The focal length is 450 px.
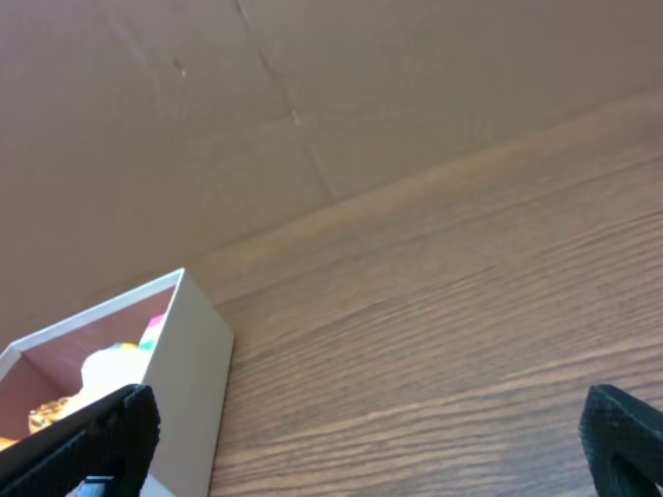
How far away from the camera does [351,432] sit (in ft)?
1.006

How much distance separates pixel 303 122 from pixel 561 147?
318 millimetres

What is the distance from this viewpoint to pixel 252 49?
544mm

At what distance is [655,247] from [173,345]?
37.4cm

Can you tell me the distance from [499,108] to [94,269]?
0.647 metres

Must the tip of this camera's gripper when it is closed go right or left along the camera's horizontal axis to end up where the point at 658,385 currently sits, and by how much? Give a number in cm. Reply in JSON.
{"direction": "right", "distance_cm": 17.7}

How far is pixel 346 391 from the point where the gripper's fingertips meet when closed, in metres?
0.256

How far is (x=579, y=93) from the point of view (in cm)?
54.0

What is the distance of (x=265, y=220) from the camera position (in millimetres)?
664

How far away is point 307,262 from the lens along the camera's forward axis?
1.741 ft

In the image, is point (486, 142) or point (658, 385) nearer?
point (658, 385)

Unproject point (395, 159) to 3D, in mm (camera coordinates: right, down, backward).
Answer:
(88, -120, -602)

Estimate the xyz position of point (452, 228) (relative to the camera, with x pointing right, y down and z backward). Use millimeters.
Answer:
(126, -21, -459)

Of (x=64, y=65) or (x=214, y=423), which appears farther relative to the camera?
(x=64, y=65)

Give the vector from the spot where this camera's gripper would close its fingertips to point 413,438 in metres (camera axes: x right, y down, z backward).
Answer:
(0.046, 0.087, -0.187)

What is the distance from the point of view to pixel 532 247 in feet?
1.246

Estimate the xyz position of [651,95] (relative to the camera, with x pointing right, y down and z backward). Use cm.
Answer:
(38.2, -18.3, -50.5)

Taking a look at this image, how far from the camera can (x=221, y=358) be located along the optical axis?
419 mm

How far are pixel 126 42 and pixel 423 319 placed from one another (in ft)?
1.577

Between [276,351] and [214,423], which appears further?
[276,351]

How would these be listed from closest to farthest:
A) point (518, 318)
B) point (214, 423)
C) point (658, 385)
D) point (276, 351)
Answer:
point (658, 385), point (518, 318), point (214, 423), point (276, 351)

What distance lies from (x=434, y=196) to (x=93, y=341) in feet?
1.298

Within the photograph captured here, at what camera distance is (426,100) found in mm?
559

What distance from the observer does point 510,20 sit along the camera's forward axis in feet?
1.657

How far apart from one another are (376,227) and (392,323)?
0.580 feet

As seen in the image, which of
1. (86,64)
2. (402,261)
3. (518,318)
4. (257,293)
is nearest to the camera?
(518,318)

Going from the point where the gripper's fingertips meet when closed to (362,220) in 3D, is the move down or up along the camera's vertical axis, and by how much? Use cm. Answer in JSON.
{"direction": "up", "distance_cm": 7.0}
